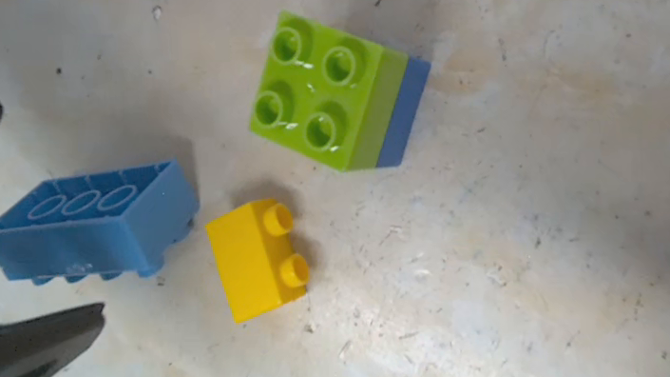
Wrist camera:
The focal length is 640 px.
Q1. The small yellow brick at <263, 270> less wide than 11 millimetres?
A: No
B: Yes
A1. A

